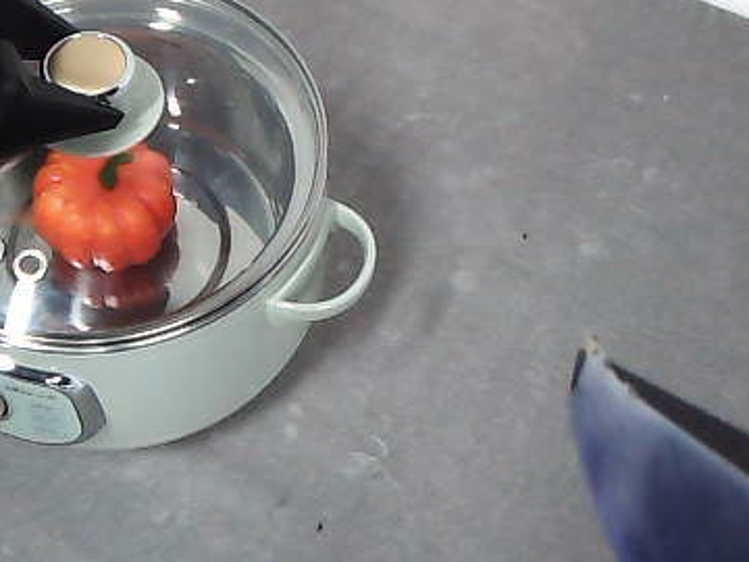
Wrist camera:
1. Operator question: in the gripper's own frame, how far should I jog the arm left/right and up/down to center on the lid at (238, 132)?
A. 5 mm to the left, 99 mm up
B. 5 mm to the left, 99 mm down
B. 5 mm to the left, 99 mm down
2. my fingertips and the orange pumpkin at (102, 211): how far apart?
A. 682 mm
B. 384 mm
B. 384 mm
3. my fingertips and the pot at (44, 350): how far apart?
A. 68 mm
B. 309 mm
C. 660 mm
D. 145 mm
B. 309 mm
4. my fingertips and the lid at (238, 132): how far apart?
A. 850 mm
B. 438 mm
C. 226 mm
B. 438 mm
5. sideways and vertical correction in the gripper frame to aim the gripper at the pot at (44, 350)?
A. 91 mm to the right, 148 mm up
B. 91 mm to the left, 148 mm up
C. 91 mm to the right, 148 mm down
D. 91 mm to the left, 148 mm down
D. 91 mm to the left, 148 mm down
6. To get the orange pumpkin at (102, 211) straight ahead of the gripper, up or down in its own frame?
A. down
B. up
A. down
